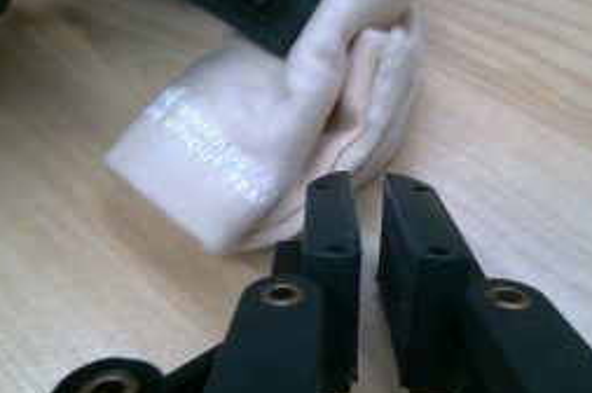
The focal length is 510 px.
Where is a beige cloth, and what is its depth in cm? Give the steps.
Pixel: (265, 122)
Opposite edges: (252, 43), (382, 164)
Apparent size = sqrt((382 - 252)**2 + (164 - 43)**2) = 178 px
Physical size ~ 3.8 cm
Distance from the camera = focal length * physical size / apparent size = 510 * 3.8 / 178 = 10.9 cm
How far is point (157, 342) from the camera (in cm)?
11.1
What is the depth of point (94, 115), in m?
0.148
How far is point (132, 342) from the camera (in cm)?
11.2
